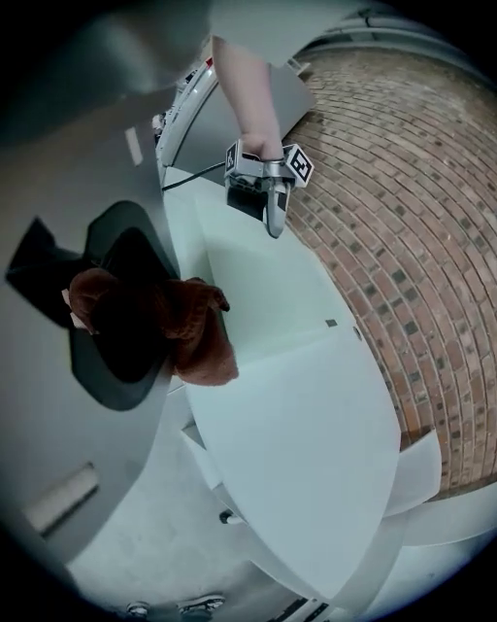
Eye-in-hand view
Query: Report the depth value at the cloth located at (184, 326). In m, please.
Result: 0.081 meters.
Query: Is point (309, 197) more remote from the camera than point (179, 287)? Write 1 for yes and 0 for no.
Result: 1
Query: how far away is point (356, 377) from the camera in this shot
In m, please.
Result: Depth: 0.291 meters.
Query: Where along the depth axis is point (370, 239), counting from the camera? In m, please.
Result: 0.444 meters.
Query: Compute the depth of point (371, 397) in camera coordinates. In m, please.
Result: Around 0.295 meters.
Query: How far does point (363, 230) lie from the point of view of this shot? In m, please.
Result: Maybe 0.457 meters.
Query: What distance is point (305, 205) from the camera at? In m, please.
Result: The depth is 0.631 meters.
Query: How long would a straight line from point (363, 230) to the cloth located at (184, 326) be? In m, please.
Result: They're about 0.696 meters apart.
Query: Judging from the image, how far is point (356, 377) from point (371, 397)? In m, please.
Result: roughly 0.101 meters
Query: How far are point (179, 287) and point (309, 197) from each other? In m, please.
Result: About 0.833 meters.
